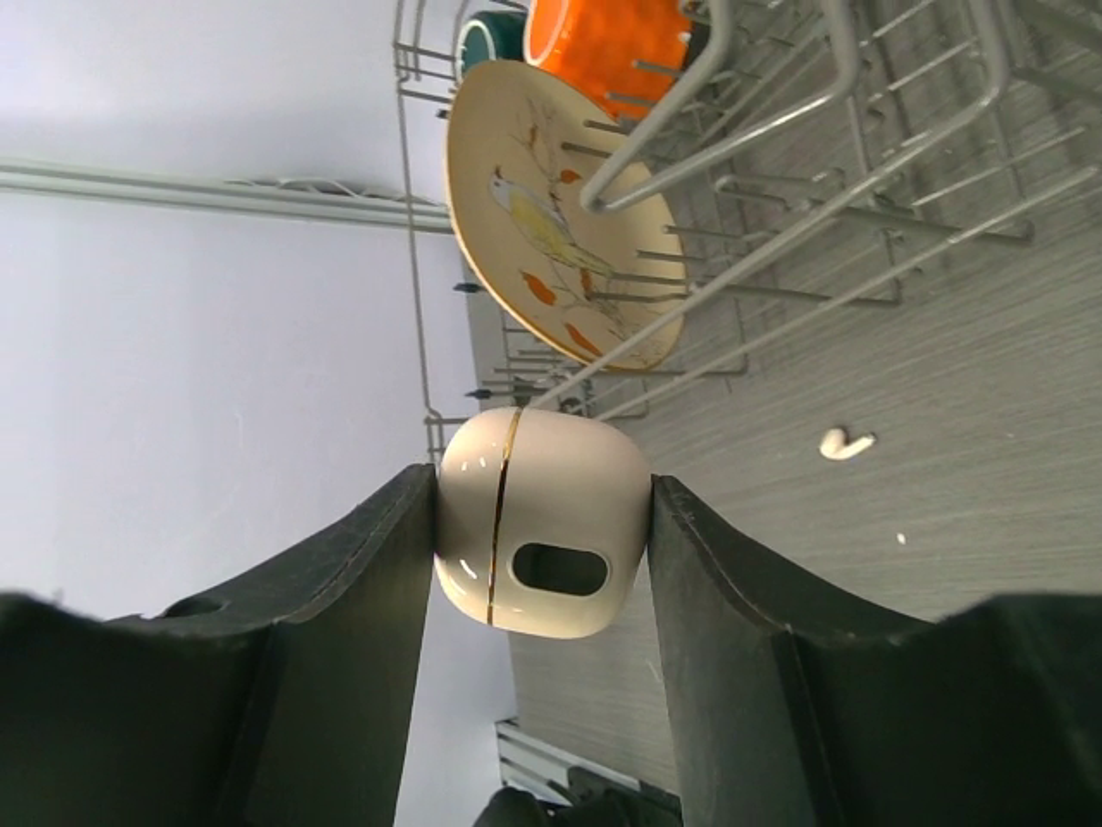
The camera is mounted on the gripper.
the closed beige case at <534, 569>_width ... 1.6 inches
